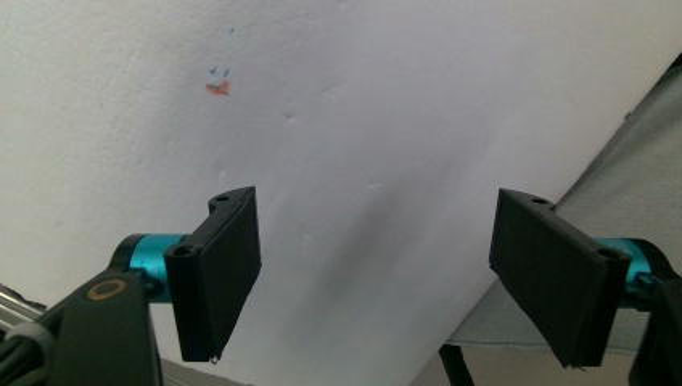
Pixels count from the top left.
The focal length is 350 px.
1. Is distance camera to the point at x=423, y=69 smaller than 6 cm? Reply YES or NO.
NO
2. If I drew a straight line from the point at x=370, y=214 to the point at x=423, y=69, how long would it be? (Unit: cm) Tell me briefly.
Roughly 6 cm.
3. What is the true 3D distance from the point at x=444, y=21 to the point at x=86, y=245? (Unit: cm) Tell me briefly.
roughly 17 cm
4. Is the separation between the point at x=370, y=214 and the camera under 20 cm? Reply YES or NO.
YES
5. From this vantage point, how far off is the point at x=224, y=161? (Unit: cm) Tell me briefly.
I'd estimate 14 cm.
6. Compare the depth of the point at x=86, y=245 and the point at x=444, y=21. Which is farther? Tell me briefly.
The point at x=86, y=245 is deeper.
